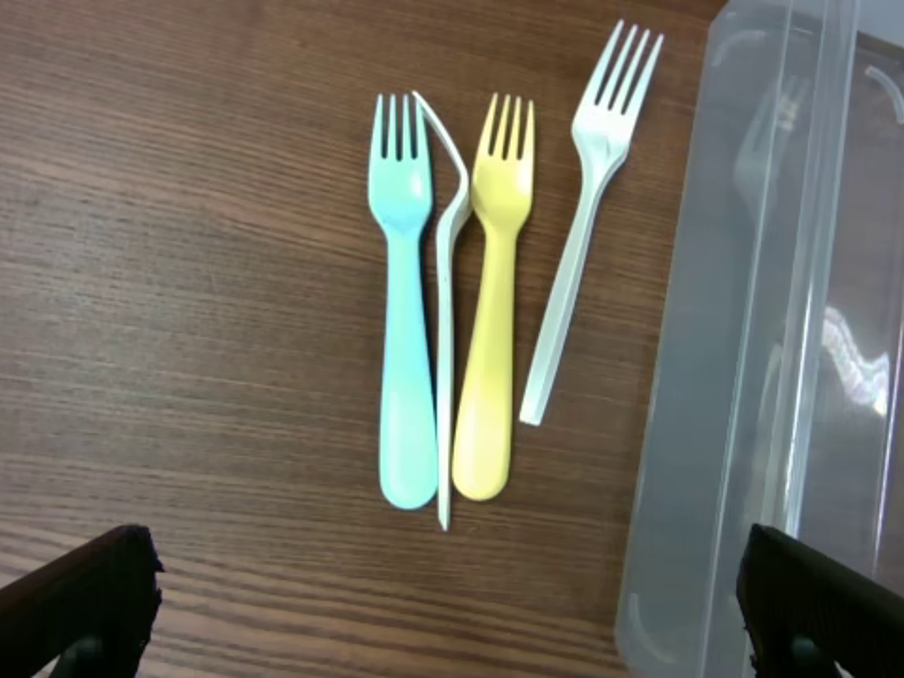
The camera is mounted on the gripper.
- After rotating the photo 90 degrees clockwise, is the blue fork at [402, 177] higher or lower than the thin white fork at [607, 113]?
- Higher.
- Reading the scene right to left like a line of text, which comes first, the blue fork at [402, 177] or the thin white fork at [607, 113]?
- The thin white fork.
